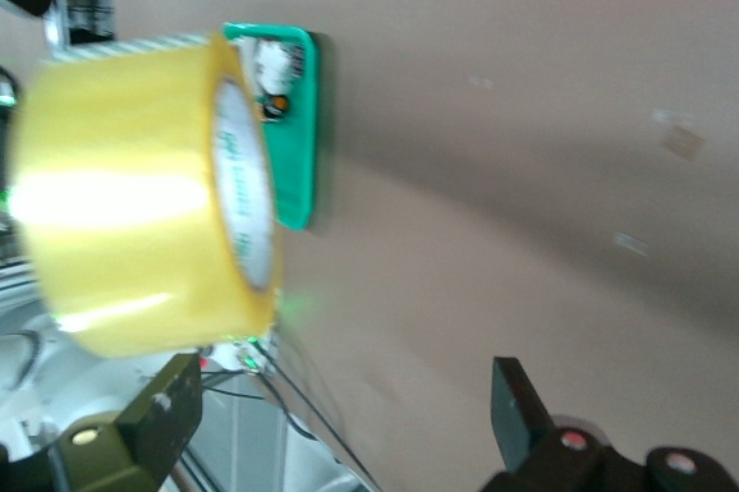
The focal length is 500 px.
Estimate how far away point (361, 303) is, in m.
0.81
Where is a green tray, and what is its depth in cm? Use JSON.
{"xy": [292, 137], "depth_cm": 83.8}
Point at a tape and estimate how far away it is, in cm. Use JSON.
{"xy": [141, 203], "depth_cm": 14.8}
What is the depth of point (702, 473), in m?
0.09
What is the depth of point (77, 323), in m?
0.15
